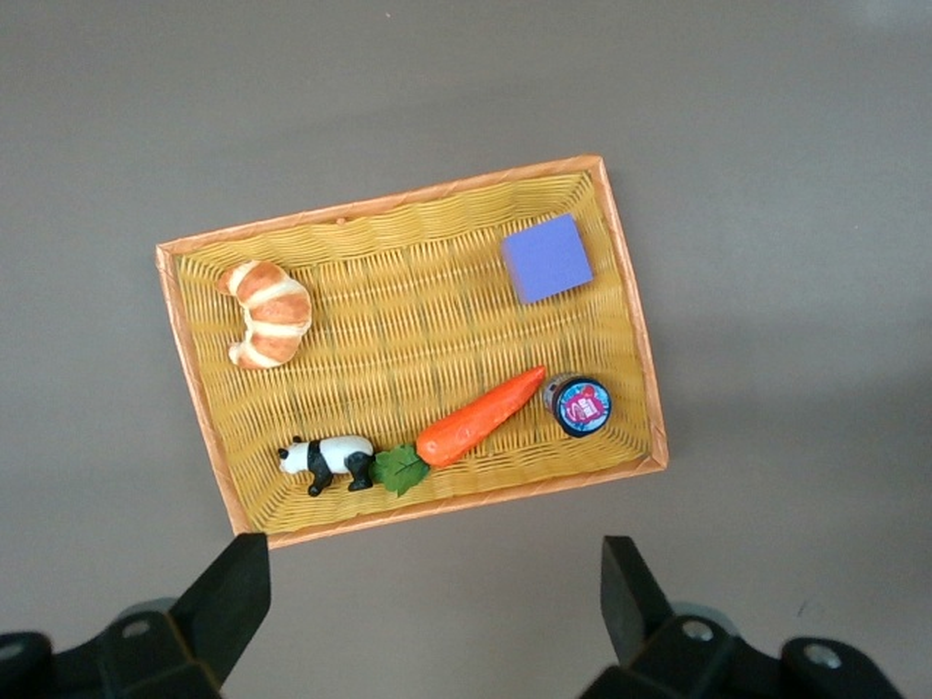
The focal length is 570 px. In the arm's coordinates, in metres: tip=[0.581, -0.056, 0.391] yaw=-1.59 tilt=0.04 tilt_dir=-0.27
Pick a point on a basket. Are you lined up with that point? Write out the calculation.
Basket: pixel (423, 326)
Where the gripper would land: (456, 402)
Gap right in the picture ≈ -0.031 m
Gap up in the picture ≈ 0.073 m
Picture right, in the arm's axes = (cos(yaw), sin(yaw)) = (cos(-1.59), sin(-1.59)) = (-0.019, -1.000)
Picture up, in the arm's axes = (-sin(yaw), cos(yaw)) = (1.000, -0.019)
Move = gap right × picture right + gap up × picture up = -0.031 × (-0.019, -1.000) + 0.073 × (1.000, -0.019) = (0.074, 0.030) m
Goal = tip + move = (0.581, -0.056) + (0.074, 0.030) = (0.655, -0.026) m
Length of the move = √(0.074² + 0.030²) = 0.080 m
Lined up (within 0.02 m)? 0.080 ≥ 0.02, so no
